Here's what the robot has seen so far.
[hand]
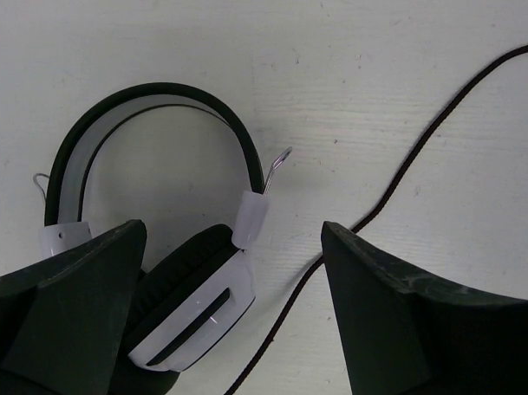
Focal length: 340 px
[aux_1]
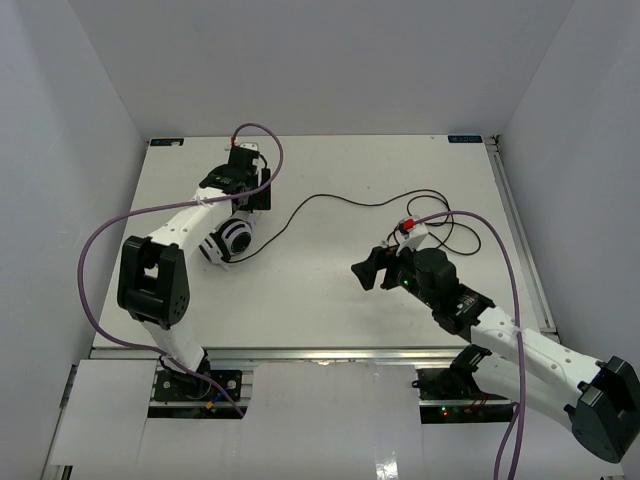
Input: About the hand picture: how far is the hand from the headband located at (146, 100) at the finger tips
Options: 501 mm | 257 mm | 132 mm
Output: 132 mm
